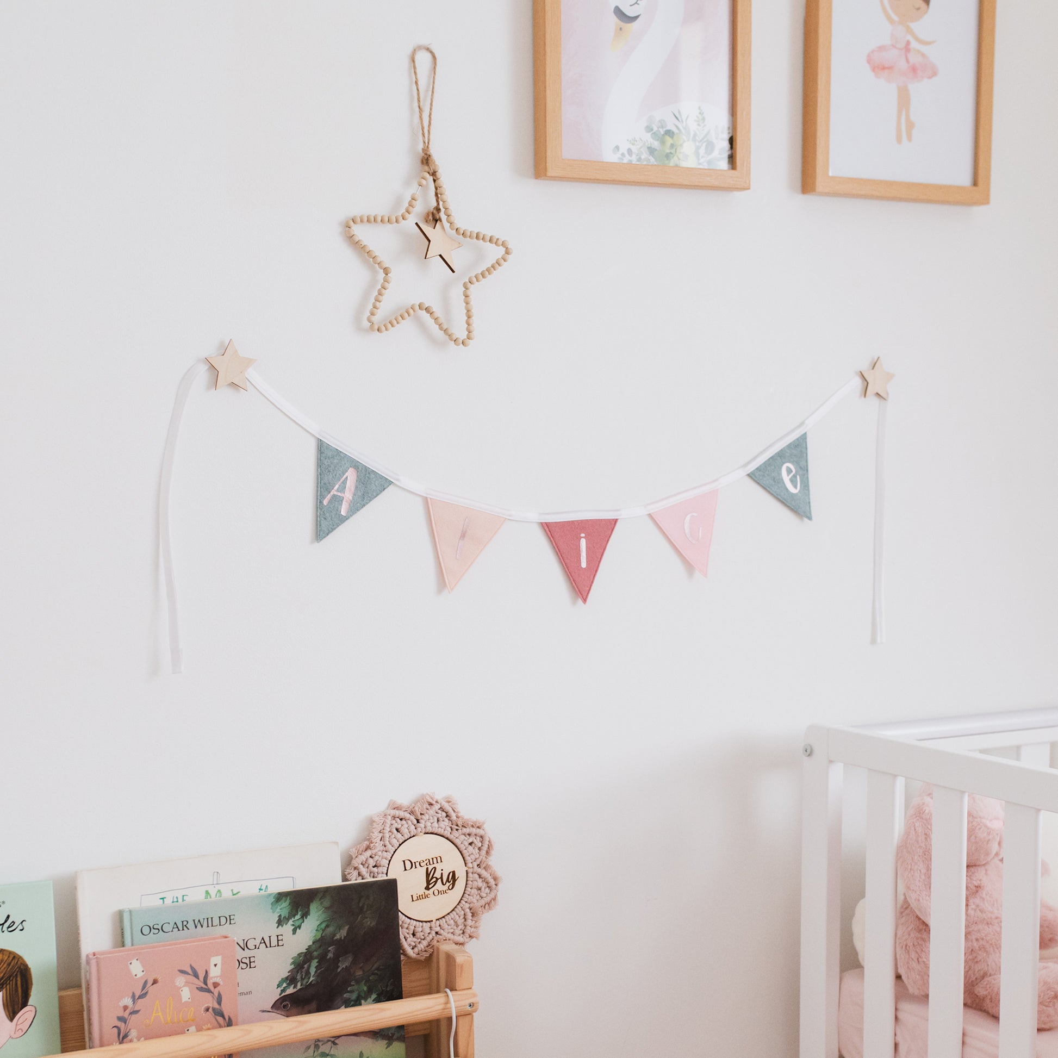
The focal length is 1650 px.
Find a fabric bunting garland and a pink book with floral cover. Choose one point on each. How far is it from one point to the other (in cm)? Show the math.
Fabric bunting garland: pixel (487, 521), depth ≈ 182.3 cm
Pink book with floral cover: pixel (162, 989), depth ≈ 161.9 cm
Offset across the image ≈ 55.8 cm
Depth offset = 182.3 - 161.9 = 20.4 cm
Distance = √(offset across the image² + depth offset²) = √(55.8² + 20.4²) = 59.4 cm
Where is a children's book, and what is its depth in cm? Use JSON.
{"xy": [191, 885], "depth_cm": 169.1}
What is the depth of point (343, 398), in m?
1.772
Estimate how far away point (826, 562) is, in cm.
198.5
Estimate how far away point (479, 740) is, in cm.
183.2
